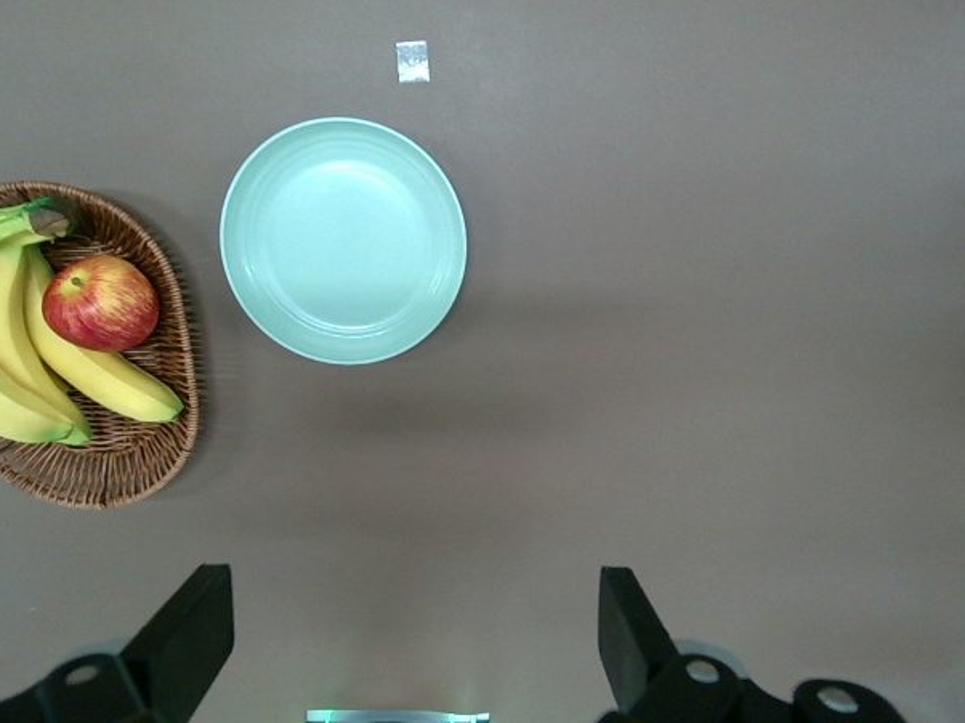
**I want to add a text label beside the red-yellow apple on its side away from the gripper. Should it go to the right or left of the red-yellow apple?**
left

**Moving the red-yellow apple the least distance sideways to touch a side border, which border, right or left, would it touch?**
left

